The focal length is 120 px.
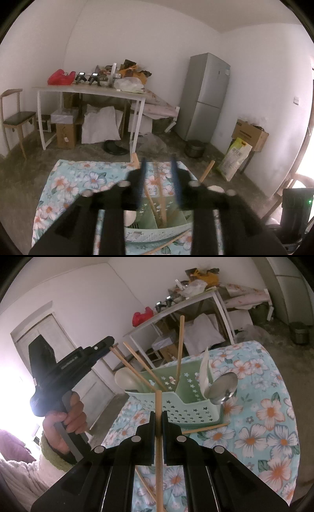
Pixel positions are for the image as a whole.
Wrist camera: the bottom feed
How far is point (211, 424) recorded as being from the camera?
23.0 cm

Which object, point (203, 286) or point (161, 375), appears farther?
point (203, 286)

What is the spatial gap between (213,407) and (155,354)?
198.5cm

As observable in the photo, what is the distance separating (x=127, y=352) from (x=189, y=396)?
6.379 feet

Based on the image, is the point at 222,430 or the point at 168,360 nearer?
the point at 222,430

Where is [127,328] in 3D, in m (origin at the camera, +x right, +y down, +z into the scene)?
(-0.615, -1.101, 2.033)

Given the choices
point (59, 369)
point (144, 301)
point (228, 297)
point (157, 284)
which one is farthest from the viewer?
point (144, 301)

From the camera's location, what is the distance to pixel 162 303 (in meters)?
1.438

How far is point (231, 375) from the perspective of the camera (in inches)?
5.06

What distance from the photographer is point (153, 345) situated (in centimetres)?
153.5

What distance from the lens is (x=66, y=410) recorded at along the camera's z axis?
144 millimetres

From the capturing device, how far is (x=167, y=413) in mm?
246

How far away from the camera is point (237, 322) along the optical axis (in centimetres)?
126.9

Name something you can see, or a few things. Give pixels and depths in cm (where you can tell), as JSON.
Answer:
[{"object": "slanting chopstick", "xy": [137, 372]}, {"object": "single light wooden chopstick", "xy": [158, 406], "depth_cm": 11.7}, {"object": "light blue floral cloth", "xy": [274, 433]}, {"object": "shiny metal spoon", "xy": [223, 389], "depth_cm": 13.0}, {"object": "white spoon", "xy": [125, 379], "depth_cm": 26.1}]

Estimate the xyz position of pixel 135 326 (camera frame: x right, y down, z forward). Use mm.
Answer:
(-331, -763, 1397)

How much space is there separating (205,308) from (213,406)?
1.966 m

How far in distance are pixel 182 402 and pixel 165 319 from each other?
6.648 ft

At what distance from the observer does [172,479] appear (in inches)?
7.42
